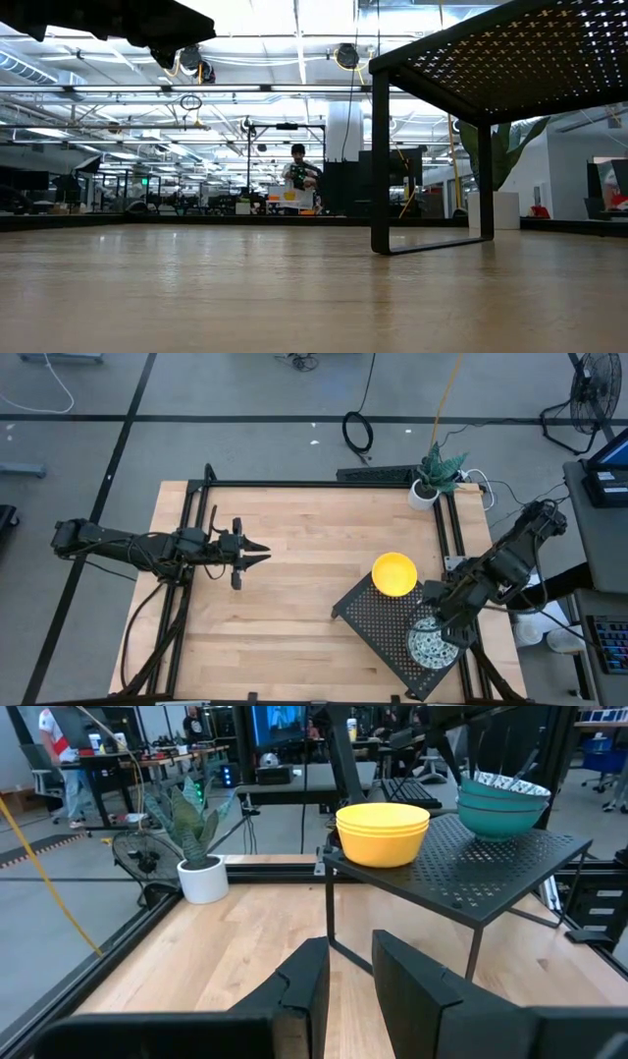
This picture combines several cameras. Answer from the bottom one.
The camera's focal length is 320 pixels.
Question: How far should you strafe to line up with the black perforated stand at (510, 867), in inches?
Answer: 8.8 in to the right

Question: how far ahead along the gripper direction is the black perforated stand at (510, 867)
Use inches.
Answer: ~10.7 in

